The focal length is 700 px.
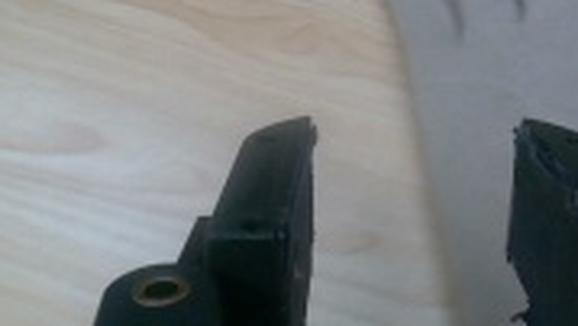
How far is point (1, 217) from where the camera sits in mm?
195

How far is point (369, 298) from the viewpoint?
0.177 meters

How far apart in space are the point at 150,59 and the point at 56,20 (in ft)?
0.120

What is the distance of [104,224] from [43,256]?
1.7cm

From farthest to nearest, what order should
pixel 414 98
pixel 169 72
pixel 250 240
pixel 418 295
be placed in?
pixel 169 72 → pixel 414 98 → pixel 418 295 → pixel 250 240

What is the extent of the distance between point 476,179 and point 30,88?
0.135 metres

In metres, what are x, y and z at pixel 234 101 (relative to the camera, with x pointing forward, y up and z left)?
(0.213, 0.018, 0.016)

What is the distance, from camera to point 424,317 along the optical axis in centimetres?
17.4

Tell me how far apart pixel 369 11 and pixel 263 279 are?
169mm

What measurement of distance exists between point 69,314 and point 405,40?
120 millimetres

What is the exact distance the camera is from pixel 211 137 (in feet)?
0.676

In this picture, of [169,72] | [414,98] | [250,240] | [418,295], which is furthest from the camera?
[169,72]

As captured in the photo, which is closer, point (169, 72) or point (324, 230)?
point (324, 230)

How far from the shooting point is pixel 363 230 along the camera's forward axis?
0.615 feet

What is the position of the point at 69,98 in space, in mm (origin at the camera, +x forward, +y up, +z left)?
(216, 20, 65)

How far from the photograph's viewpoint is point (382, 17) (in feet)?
0.750

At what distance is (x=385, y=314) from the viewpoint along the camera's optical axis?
17.5 cm

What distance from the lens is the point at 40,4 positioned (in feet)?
0.780

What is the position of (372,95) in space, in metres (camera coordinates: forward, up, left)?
(0.212, 0.021, -0.026)

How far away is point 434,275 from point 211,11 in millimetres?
114

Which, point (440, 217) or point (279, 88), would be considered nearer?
point (440, 217)

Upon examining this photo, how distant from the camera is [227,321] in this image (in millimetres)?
78

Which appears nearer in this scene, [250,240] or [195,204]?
[250,240]
